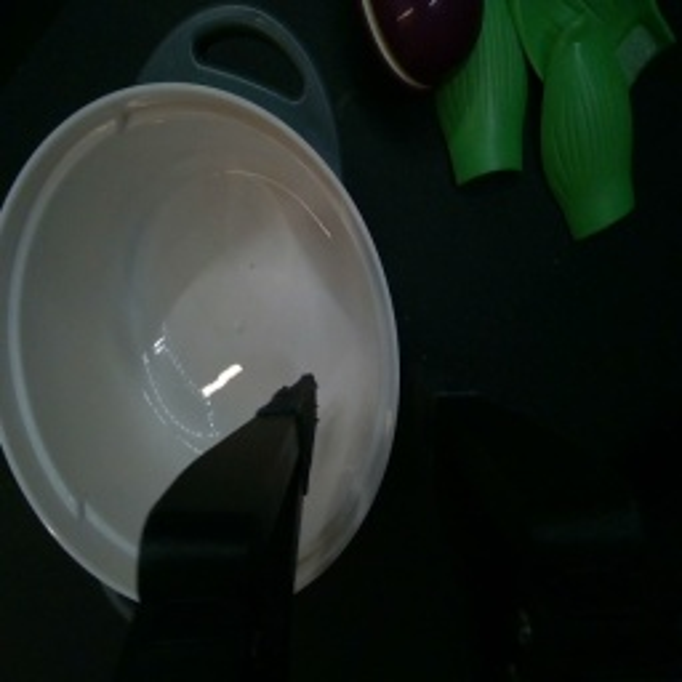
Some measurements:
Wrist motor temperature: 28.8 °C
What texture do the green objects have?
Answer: Lengthwise ridges
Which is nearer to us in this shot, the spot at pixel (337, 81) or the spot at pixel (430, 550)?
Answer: The spot at pixel (337, 81).
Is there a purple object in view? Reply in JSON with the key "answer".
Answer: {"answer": "yes"}
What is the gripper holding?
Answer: The gripper is open and doesn't appear to be holding anything.
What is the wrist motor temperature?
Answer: 28.8 °C
